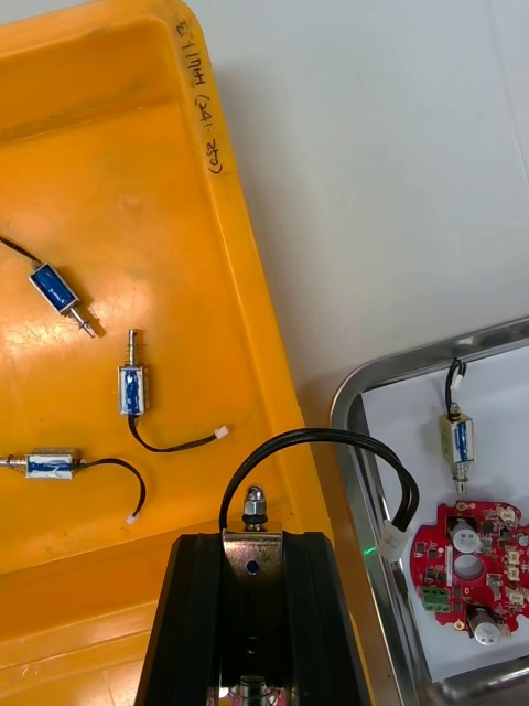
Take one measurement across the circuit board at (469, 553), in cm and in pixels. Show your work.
Real size ≈ 8.5 cm
Opposite edges: (469, 502), (469, 632)
Size in pixels = 632 - 502 = 130 px
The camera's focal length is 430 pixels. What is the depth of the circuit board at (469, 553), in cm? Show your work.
Distance from the camera = focal length × real size / size in pixels = 430 × 8.5 / 130 = 28.1 cm
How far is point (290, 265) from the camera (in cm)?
27.9
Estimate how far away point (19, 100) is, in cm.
23.5
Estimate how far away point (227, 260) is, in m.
0.213
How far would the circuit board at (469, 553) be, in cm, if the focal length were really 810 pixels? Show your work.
Distance from the camera = focal length × real size / size in pixels = 810 × 8.5 / 130 = 53.0 cm
